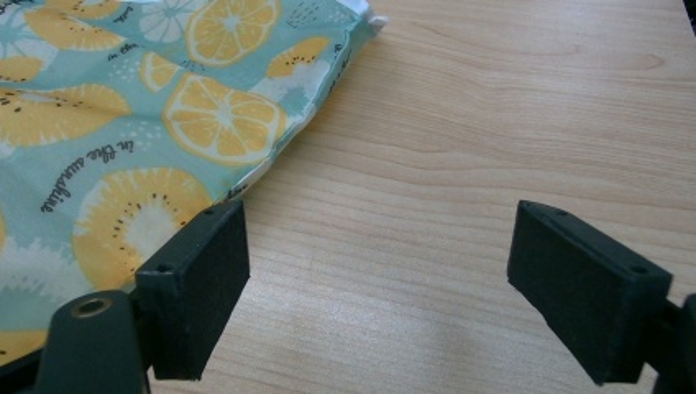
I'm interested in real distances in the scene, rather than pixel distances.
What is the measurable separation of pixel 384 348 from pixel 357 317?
15 millimetres

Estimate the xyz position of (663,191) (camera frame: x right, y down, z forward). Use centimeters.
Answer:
(13.8, -0.2, 15.4)

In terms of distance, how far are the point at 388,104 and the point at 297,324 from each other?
4.57 inches

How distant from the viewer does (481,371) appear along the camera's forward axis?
12.1 cm

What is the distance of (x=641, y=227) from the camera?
146mm

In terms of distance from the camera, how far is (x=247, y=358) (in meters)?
0.12

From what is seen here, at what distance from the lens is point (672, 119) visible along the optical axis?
0.17m

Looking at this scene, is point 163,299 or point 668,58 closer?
point 163,299

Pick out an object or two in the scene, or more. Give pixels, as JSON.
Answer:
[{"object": "cloth", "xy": [140, 115]}]

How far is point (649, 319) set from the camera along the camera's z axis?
6.2 centimetres

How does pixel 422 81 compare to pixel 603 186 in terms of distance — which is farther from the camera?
pixel 422 81

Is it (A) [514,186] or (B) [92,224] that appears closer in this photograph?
(B) [92,224]

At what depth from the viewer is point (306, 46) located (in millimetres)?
177

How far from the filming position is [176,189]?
0.14 metres

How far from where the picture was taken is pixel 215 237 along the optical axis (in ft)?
0.26

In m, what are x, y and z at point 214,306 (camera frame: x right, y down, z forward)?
(-0.028, 0.023, 0.076)

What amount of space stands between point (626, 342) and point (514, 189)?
0.10 meters
